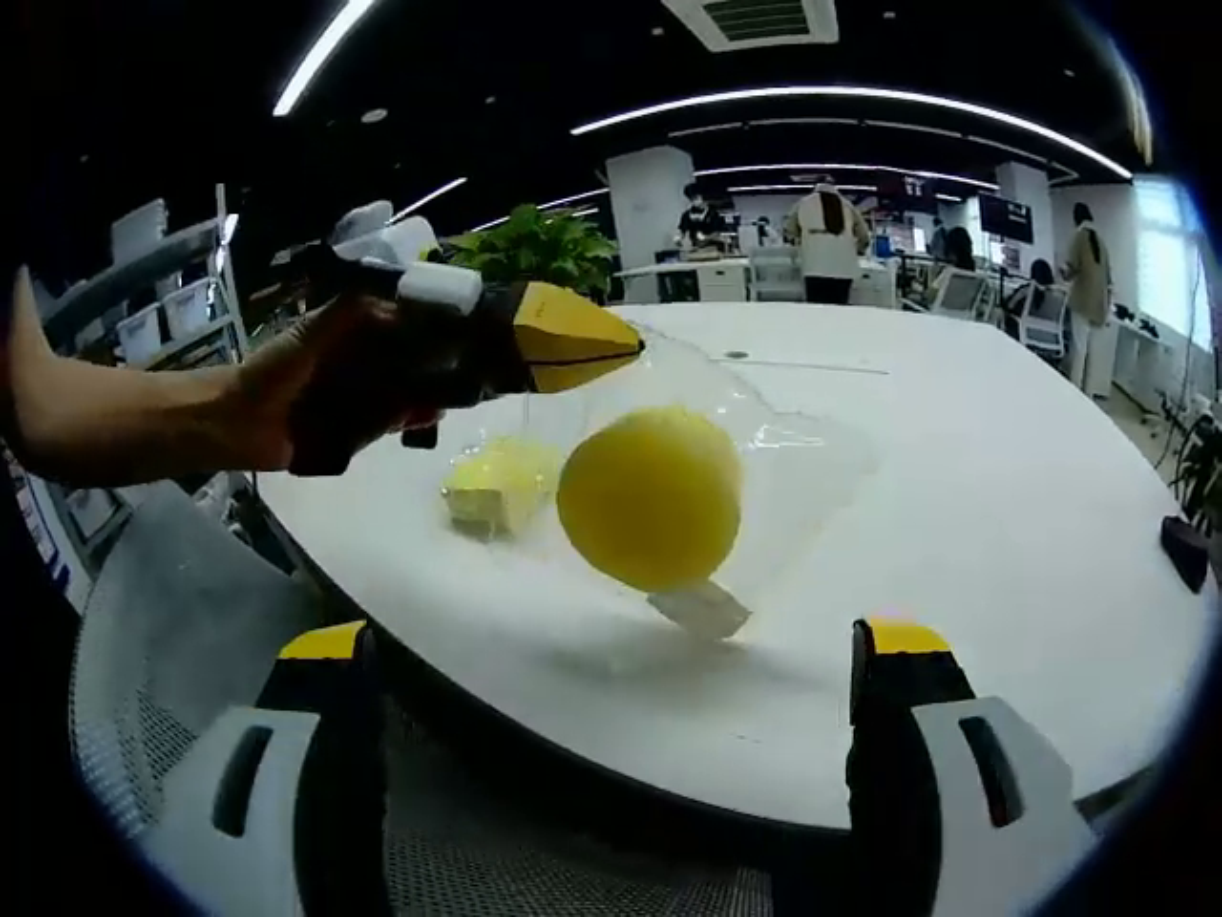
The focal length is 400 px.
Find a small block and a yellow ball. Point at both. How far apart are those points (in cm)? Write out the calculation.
Small block: at (495, 490), depth ≈ 30.0 cm
Yellow ball: at (650, 495), depth ≈ 14.6 cm
Offset across the image ≈ 10.6 cm
Depth offset = 30.0 - 14.6 = 15.4 cm
Total distance = sqrt(offset across the image^2 + depth offset^2) = sqrt(10.6^2 + 15.4^2) = 18.7 cm
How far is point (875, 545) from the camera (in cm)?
22.8
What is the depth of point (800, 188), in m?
4.76
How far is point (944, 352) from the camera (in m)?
0.54
